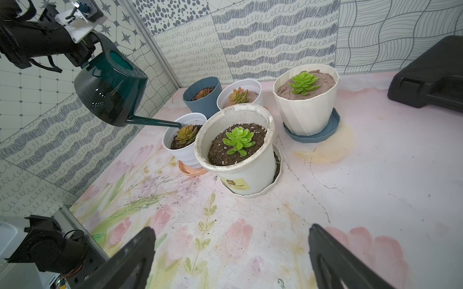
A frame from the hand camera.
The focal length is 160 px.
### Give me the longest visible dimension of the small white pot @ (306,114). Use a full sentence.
Taking its longest dimension, the small white pot @ (306,114) measures about 16.4 cm.

